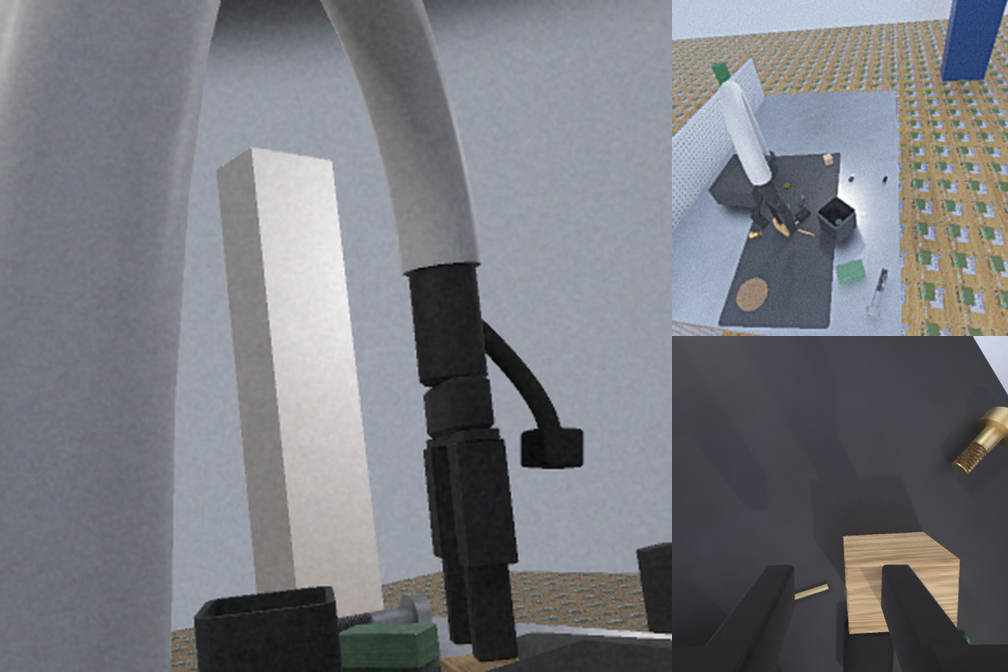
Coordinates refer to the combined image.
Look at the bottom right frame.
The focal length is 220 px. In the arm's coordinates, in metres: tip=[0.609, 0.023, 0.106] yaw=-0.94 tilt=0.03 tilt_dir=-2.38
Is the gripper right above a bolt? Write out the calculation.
Bolt: at (993, 432)
Spot straight below the gripper: (837, 549)
Gap right in the image ≈ 0.092 m
Gap up in the image ≈ 0.078 m
Image right, in the arm's axes = (cos(yaw), sin(yaw)) = (cos(-0.94), sin(-0.94)) = (0.590, -0.808)
Image up, in the arm's axes = (-sin(yaw), cos(yaw)) = (0.808, 0.590)
Move = gap right × image right + gap up × image up = 0.092 × (0.590, -0.808) + 0.078 × (0.808, 0.590) = (0.117, -0.028) m
Target = tip + move = (0.609, 0.023) + (0.117, -0.028) = (0.726, -0.005) m
Distance to move = √(0.117² + (-0.028)²) = 0.120 m
Lined up (within 0.02 m)? 0.120 ≥ 0.02, so no
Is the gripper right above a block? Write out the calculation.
Block: at (895, 552)
Spot straight below the gripper: (837, 549)
Gap right in the image ≈ 0.032 m
Gap up in the image ≈ 0.011 m
Image right, in the arm's axes = (cos(yaw), sin(yaw)) = (cos(-0.94), sin(-0.94)) = (0.590, -0.808)
Image up, in the arm's axes = (-sin(yaw), cos(yaw)) = (0.808, 0.590)
Move = gap right × image right + gap up × image up = 0.032 × (0.590, -0.808) + 0.011 × (0.808, 0.590) = (0.028, -0.019) m
Target = tip + move = (0.609, 0.023) + (0.028, -0.019) = (0.637, 0.004) m
Distance to move = √(0.028² + (-0.019)²) = 0.034 m
Lined up (within 0.02 m)? 0.034 ≥ 0.02, so no
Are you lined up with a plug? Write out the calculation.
Plug: at (867, 652)
Spot straight below the gripper: (837, 549)
Gap right in the image ≈ 0.020 m
Gap up in the image ≈ -0.066 m
Image right, in the arm's axes = (cos(yaw), sin(yaw)) = (cos(-0.94), sin(-0.94)) = (0.590, -0.808)
Image up, in the arm's axes = (-sin(yaw), cos(yaw)) = (0.808, 0.590)
Move = gap right × image right + gap up × image up = 0.020 × (0.590, -0.808) + (-0.066) × (0.808, 0.590) = (-0.042, -0.055) m
Target = tip + move = (0.609, 0.023) + (-0.042, -0.055) = (0.567, -0.032) m
Distance to move = √((-0.042)² + (-0.055)²) = 0.069 m
Lined up (within 0.02 m)? 0.069 ≥ 0.02, so no
